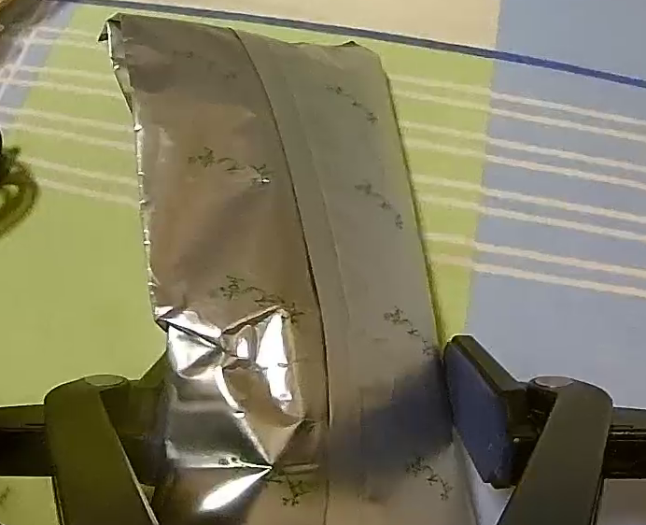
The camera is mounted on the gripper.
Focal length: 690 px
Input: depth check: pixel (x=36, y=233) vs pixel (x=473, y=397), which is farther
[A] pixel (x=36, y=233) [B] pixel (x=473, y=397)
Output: A
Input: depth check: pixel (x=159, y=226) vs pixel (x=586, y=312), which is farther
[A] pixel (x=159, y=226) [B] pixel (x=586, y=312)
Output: B
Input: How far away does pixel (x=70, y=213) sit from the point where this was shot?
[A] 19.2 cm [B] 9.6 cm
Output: A
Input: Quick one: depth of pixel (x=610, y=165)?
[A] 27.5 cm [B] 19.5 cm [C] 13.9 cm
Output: B
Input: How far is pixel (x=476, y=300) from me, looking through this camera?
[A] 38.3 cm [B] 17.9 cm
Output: B
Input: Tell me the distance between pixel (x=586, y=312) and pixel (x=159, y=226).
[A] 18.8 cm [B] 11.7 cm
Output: B
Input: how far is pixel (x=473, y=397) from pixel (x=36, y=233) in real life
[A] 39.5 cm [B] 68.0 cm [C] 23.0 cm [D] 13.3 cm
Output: D
